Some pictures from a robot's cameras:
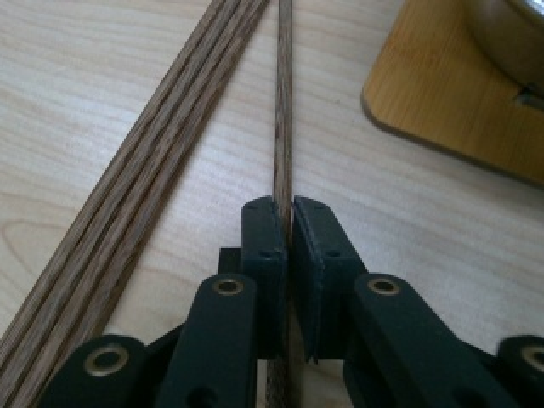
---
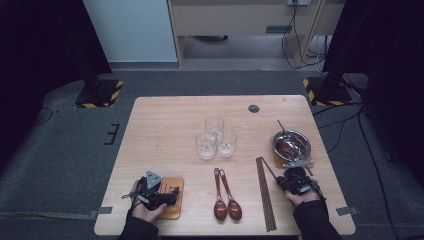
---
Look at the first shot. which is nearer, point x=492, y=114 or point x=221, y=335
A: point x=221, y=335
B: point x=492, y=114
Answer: A
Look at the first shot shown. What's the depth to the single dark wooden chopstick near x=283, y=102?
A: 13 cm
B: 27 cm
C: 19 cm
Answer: A
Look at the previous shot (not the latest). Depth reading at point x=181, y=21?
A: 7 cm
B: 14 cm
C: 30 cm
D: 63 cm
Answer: B
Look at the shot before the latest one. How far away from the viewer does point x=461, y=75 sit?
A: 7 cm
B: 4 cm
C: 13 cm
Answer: C
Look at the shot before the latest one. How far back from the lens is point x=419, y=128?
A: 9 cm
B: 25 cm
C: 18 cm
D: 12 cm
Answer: D
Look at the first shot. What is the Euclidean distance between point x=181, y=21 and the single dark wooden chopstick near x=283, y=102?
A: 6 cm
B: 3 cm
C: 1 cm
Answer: A
